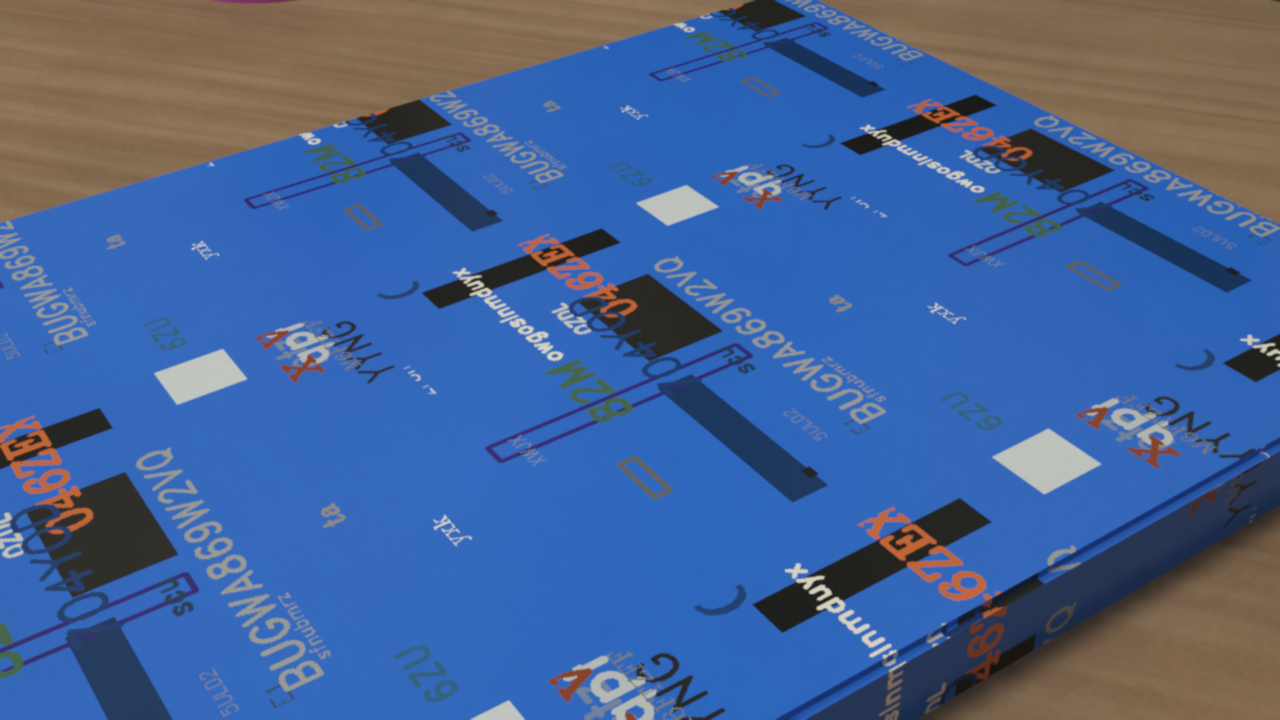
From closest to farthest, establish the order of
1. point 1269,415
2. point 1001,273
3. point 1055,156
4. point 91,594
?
1. point 91,594
2. point 1269,415
3. point 1001,273
4. point 1055,156

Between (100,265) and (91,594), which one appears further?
(100,265)

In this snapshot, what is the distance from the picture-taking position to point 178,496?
0.177 m

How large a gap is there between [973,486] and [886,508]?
0.43 inches

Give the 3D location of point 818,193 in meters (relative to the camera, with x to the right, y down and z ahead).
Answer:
(0.027, -0.025, 0.231)

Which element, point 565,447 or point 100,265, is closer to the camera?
point 565,447

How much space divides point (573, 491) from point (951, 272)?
0.221 feet

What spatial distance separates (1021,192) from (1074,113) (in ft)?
0.173

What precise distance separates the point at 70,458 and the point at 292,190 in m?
0.066

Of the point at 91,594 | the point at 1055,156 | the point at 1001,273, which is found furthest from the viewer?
the point at 1055,156

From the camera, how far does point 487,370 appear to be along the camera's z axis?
0.643 ft

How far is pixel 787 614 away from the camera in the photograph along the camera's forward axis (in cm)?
16.0

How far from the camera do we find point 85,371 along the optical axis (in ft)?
0.649

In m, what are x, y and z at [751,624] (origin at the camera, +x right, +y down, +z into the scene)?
(0.011, 0.027, 0.158)

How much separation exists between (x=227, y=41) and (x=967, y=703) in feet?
0.693

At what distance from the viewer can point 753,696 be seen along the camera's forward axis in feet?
0.494

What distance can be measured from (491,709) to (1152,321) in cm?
10.3

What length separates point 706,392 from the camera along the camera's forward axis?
19.1 cm

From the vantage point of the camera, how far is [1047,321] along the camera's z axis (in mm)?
202

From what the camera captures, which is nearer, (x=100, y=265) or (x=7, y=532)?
(x=7, y=532)

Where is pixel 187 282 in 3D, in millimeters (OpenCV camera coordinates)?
(-62, -11, 215)

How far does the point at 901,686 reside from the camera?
15.7 cm

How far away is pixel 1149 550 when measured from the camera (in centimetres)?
17.4
